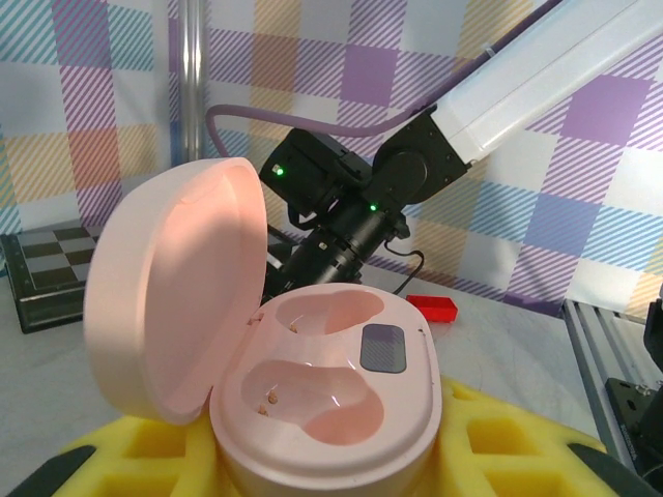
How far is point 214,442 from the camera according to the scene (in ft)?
0.204

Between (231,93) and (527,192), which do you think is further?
(231,93)

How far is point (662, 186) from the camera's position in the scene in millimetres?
577

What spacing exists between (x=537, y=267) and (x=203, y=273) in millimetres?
698

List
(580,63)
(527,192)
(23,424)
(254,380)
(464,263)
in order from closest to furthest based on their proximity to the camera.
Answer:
(254,380) < (580,63) < (23,424) < (527,192) < (464,263)

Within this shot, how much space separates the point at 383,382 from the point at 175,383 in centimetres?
3.5

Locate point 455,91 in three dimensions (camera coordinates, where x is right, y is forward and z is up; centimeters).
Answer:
(9.6, 29.9, 11.7)

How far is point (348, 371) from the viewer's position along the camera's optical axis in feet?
0.235

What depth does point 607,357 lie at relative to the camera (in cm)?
52.6

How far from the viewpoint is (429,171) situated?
31.4 centimetres

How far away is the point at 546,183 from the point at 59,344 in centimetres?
68.5

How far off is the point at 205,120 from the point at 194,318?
78.6cm

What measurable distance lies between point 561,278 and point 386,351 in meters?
0.698

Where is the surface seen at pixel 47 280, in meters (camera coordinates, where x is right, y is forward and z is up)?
(-0.309, 0.447, -0.034)

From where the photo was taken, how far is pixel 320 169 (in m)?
0.355

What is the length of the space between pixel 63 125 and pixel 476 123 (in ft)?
1.845

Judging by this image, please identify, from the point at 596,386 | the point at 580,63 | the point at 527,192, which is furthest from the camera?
the point at 527,192

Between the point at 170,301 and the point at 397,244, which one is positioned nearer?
the point at 170,301

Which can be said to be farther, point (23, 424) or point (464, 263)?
point (464, 263)

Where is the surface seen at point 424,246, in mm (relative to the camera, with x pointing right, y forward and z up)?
(177, 731, 5)

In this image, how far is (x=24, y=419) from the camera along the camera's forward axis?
33.1cm

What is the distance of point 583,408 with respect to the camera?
432 mm

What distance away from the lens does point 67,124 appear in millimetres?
578
